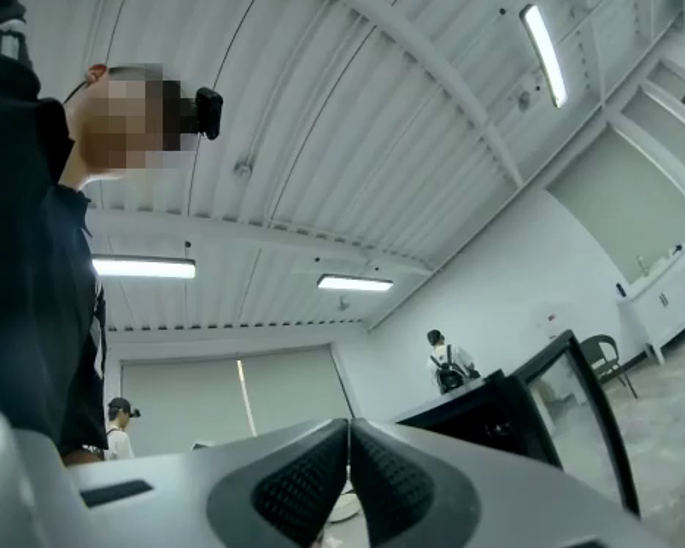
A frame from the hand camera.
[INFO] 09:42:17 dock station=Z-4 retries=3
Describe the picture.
A low, tilted view past closed gripper fingers shows a white room with a ribbed ceiling and bright lights, a person in dark clothes close by on the left, two more people in caps farther back, and a black-framed open door on the right.
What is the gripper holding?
The gripper isn't holding anything.
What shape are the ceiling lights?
Long and rectangular
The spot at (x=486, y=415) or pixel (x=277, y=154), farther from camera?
pixel (x=277, y=154)
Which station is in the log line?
Z-4
